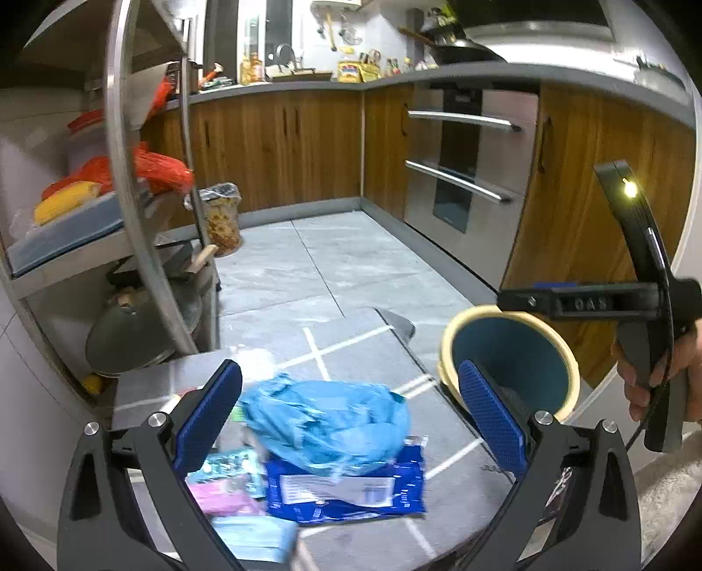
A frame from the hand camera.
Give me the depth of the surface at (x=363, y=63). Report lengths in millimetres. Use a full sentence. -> As far as I can tell, the surface at (x=363, y=63) is 1346 mm from the camera.
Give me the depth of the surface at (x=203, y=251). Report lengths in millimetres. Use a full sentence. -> As far as I can tell, the surface at (x=203, y=251) is 746 mm from the camera.
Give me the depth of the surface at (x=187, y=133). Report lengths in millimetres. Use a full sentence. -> As far as I can tell, the surface at (x=187, y=133) is 622 mm from the camera.
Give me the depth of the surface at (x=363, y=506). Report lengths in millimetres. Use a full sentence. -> As far as I can tell, the surface at (x=363, y=506) is 213 mm from the camera.
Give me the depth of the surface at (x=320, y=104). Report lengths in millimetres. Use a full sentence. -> As far as I can tell, the surface at (x=320, y=104) is 1192 mm from the camera.
